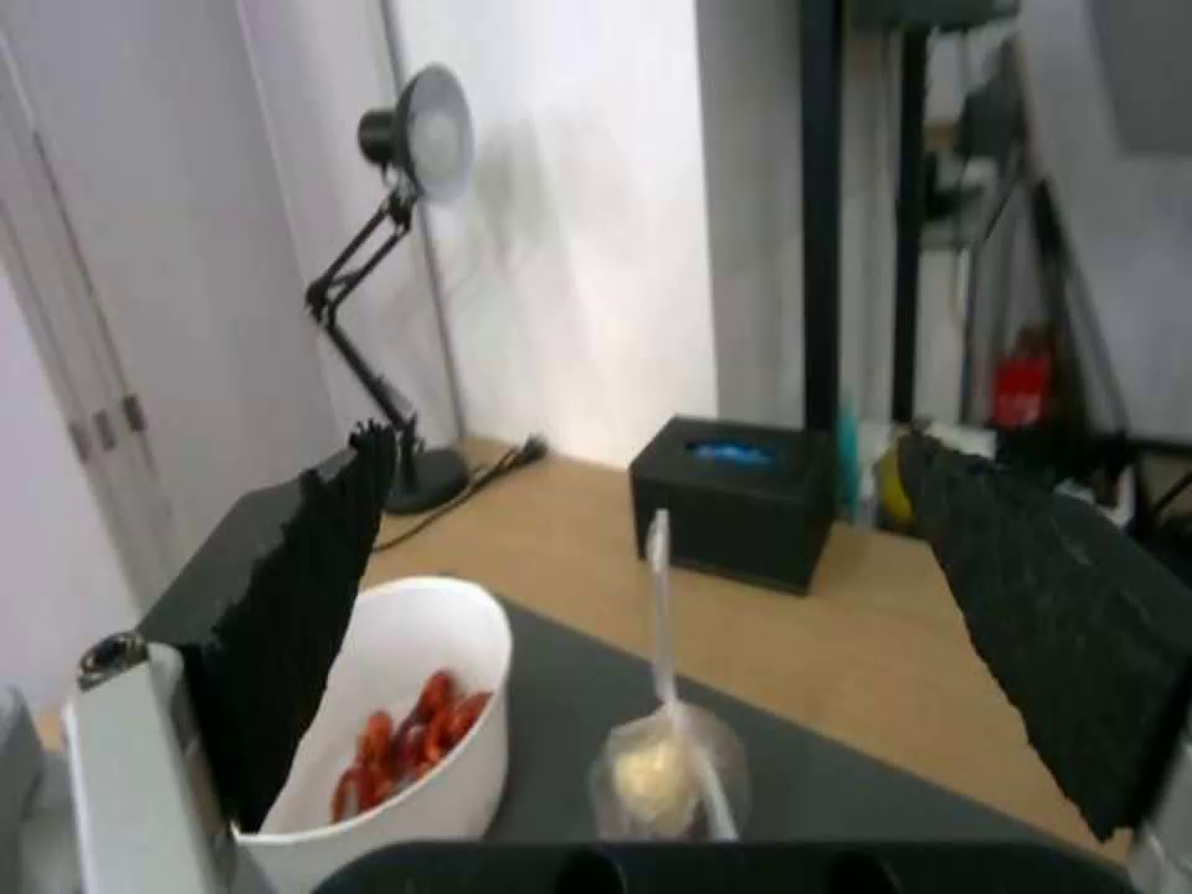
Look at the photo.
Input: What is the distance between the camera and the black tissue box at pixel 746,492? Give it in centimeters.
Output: From the viewpoint of this photo, the black tissue box at pixel 746,492 is 62.6 cm away.
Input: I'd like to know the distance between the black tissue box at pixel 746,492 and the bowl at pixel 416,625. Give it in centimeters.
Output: As the crow flies, the black tissue box at pixel 746,492 to the bowl at pixel 416,625 is 33.9 cm.
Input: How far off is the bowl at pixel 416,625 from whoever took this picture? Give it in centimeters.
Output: Looking through the camera, the bowl at pixel 416,625 is about 56.5 cm away.
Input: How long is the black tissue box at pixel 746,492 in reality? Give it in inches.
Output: Measured along its longest side, the black tissue box at pixel 746,492 is about 8.8 in.
